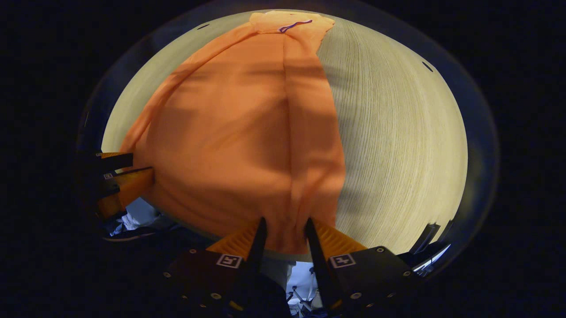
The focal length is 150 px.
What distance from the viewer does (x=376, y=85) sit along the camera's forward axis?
138mm

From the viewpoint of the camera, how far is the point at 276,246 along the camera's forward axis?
129 millimetres

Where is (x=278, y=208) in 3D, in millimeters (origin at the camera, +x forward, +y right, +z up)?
(129, -5, -49)

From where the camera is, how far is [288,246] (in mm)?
127

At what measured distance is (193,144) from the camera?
0.134 metres

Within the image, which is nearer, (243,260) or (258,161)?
(243,260)

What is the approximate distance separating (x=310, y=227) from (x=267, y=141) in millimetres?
101

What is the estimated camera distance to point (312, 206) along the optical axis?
0.411 ft

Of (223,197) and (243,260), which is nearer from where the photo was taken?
(243,260)

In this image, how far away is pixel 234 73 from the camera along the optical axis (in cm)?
13.8

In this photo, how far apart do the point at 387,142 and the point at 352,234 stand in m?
0.124

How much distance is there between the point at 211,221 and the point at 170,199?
0.068 metres

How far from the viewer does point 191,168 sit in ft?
0.432

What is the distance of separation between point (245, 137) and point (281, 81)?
0.274ft

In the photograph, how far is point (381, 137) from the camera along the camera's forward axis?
0.131 meters

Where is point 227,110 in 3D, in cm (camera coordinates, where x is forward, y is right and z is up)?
(13.5, -6.1, 6.4)

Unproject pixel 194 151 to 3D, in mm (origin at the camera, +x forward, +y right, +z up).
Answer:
(134, -98, 13)

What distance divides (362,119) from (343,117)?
0.024 m

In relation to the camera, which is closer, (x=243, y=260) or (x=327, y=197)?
(x=243, y=260)

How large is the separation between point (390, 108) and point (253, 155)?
0.603 feet

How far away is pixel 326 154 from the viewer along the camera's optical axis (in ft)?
0.423
